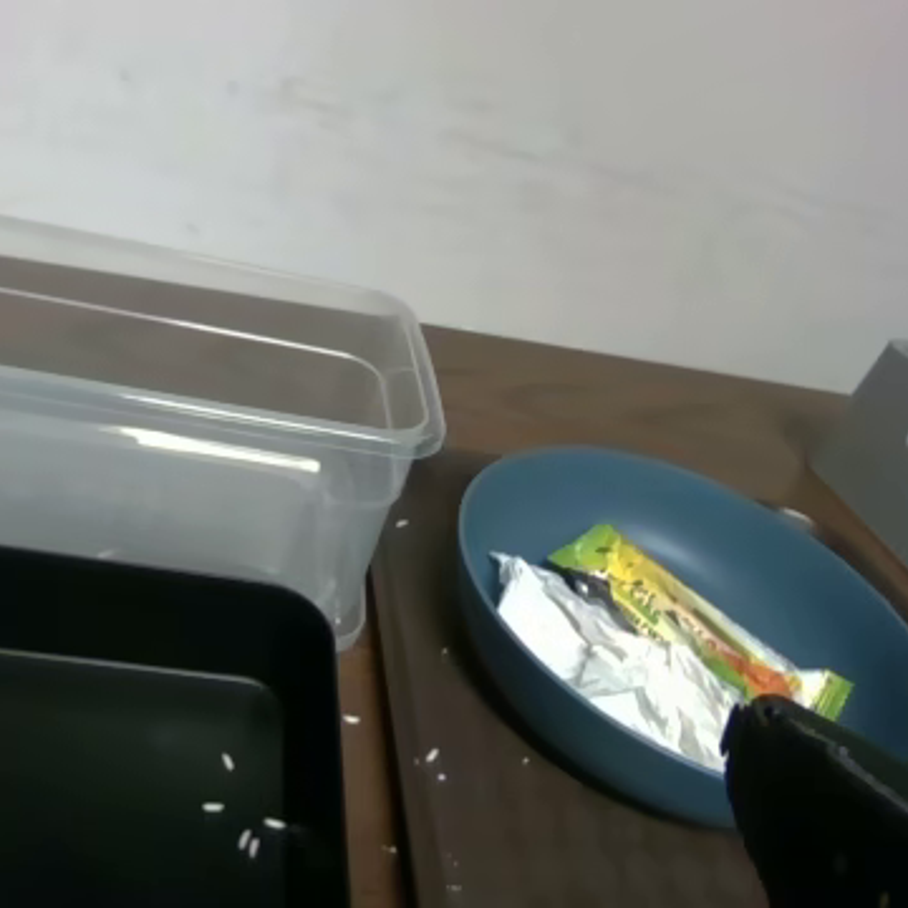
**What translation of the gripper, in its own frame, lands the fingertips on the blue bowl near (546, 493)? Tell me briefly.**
Go 99 millimetres right, 124 millimetres down and 288 millimetres forward.

